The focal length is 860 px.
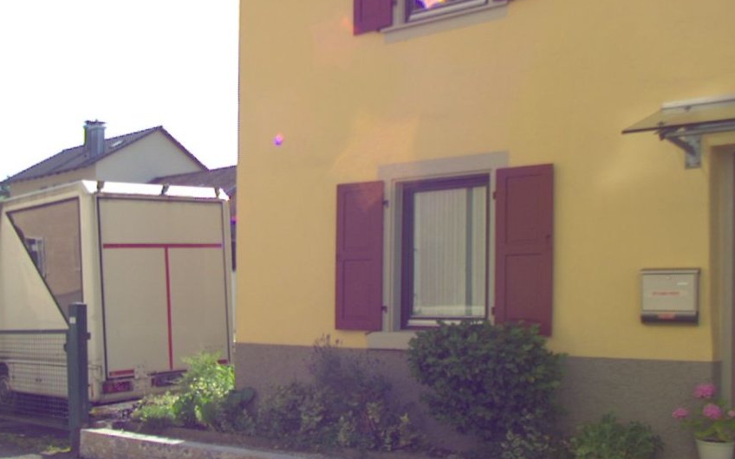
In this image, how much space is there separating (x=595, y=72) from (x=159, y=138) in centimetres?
4184

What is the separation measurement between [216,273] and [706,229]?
6.77 meters

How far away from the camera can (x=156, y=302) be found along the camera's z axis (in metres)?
11.1

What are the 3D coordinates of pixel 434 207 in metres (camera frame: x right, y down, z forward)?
(0.59, -0.20, 8.56)

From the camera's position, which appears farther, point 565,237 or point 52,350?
point 52,350

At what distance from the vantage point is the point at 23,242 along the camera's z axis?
38.0ft

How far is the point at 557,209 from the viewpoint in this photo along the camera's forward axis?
7471mm

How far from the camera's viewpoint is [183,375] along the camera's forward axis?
11407 millimetres

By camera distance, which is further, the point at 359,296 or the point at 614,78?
the point at 359,296

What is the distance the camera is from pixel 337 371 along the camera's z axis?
25.5ft

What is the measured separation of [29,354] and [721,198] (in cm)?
867

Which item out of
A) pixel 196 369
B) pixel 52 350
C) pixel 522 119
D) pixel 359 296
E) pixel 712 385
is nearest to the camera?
pixel 712 385

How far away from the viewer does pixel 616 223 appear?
7298mm

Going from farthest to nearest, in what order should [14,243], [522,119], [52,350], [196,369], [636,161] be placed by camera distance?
[14,243], [52,350], [196,369], [522,119], [636,161]

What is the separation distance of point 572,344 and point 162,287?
5.76 meters

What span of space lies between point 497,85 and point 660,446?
10.2 feet

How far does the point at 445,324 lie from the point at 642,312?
1644 millimetres

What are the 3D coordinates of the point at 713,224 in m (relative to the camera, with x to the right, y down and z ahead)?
(2.43, -0.01, 7.01)

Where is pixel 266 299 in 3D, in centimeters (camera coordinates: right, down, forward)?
(-103, 68, 881)

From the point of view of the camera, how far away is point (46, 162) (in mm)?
51057

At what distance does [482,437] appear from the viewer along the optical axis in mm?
7600

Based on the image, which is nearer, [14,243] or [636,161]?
[636,161]

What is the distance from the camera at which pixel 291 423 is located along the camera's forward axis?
8171mm
